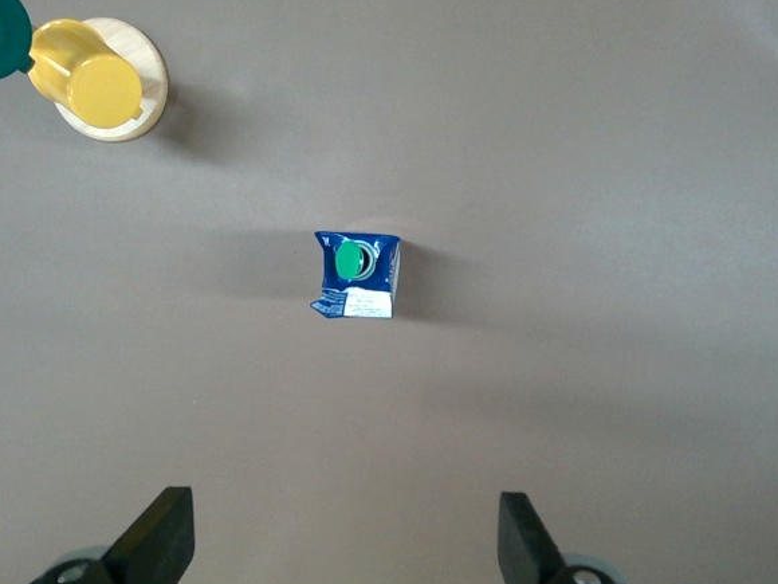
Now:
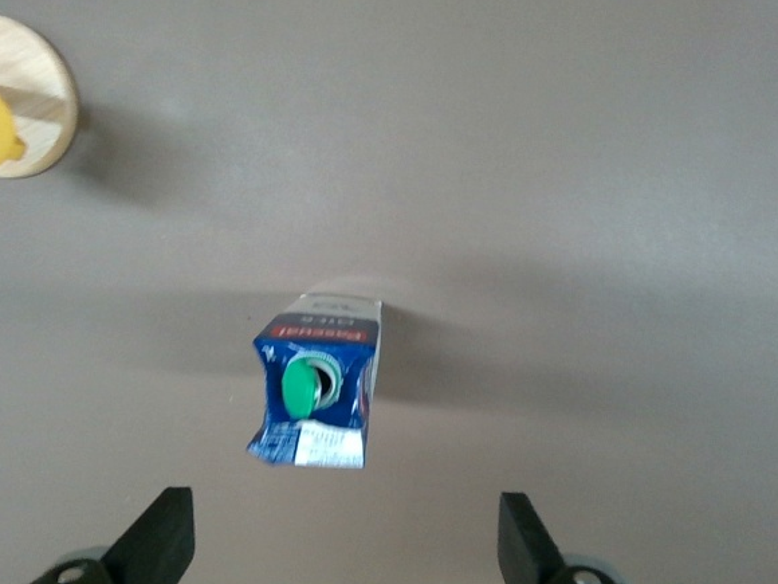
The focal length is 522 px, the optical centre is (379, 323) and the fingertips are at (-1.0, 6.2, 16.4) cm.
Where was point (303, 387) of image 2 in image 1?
[352, 255]
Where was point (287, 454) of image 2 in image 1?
[338, 309]
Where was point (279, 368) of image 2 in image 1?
[333, 251]
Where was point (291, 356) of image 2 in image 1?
[341, 241]
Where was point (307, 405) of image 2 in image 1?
[354, 269]
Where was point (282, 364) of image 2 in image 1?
[334, 249]
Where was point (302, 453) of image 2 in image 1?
[348, 309]
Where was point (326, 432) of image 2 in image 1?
[365, 295]
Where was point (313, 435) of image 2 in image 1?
[356, 297]
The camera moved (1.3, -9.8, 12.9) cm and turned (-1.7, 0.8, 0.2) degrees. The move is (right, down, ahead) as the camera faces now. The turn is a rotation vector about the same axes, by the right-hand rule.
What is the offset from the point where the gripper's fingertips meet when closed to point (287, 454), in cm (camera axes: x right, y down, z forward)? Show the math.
Same point in image 1: (338, 309)
Lens distortion: small
With the camera's turn undone = (338, 309) rotated by (1.7, -0.8, -0.2) degrees = (331, 294)
Parallax in y = 294 - 454 = -160 px
Pixels from centre = 294 - 323 = -29 px
Depth = (focal length × move down - pixels from centre × move ahead) / parallax = (522 × (-9.8) - (-29) × 12.9) / (-160) = (-5115.6 - (-374.1)) / (-160) = -4741.5 / (-160) = 29.6 cm
Right of the camera = (x - centre x) × depth / focal length = (287 - 379) × 29.6 / 522 = -5.2 cm
Down from the camera = (y - centre y) × depth / focal length = (454 - 323) × 29.6 / 522 = 7.4 cm
Offset = (right, down, depth) - fingertips = (-5.2, 7.4, 29.6) - (-1.0, 6.2, 16.4) = (-4.2, 1.2, 13.2) cm
Between the fingers? no
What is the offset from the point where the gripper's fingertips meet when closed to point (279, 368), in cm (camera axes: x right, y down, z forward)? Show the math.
Same point in image 1: (333, 251)
Lens distortion: small
With the camera's turn undone = (333, 251) rotated by (1.7, -0.8, -0.2) degrees = (325, 235)
Parallax in y = 235 - 368 = -133 px
Pixels from centre = 235 - 323 = -88 px
Depth = (focal length × move down - pixels from centre × move ahead) / parallax = (522 × (-9.8) - (-88) × 12.9) / (-133) = (-5115.6 - (-1135.2)) / (-133) = -3980.4 / (-133) = 29.9 cm
Right of the camera = (x - centre x) × depth / focal length = (279 - 379) × 29.9 / 522 = -5.7 cm
Down from the camera = (y - centre y) × depth / focal length = (368 - 323) × 29.9 / 522 = 2.6 cm
Offset = (right, down, depth) - fingertips = (-5.7, 2.6, 29.9) - (-1.0, 6.2, 16.4) = (-4.7, -3.6, 13.5) cm
Between the fingers? no
